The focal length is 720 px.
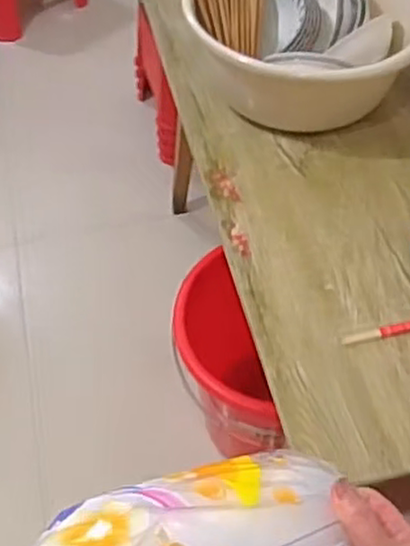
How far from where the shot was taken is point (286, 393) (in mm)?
776

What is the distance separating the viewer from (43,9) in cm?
268.0

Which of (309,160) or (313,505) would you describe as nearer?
(313,505)

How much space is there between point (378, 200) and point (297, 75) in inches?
8.55

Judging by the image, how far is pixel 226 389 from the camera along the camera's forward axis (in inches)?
45.79

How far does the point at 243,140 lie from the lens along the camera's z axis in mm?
1039

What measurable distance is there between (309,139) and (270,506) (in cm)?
71.8

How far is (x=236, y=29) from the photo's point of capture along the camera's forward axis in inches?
41.52

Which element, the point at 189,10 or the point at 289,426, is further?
the point at 189,10

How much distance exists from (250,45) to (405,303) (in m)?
0.461

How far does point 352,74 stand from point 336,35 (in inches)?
4.03

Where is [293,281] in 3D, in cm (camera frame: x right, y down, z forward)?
(10.9, 1.0, 87.3)

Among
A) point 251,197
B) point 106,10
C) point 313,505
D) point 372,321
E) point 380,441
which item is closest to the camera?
point 313,505

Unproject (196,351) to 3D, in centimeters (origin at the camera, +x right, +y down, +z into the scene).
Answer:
(-1.4, 13.5, 123.7)

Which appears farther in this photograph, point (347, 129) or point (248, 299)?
point (347, 129)

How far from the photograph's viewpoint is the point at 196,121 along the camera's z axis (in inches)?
42.01

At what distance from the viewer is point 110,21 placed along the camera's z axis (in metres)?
2.715

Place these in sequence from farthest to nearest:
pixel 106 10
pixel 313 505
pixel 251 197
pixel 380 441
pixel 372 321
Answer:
pixel 106 10 > pixel 251 197 > pixel 372 321 > pixel 380 441 > pixel 313 505

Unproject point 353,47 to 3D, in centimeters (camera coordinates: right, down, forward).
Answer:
(22.0, -33.5, 104.4)

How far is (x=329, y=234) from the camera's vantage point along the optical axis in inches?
36.38

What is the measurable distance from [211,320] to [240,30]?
19.04 inches

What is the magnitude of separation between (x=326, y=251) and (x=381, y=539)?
1.642 ft

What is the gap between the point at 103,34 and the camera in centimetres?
266.6
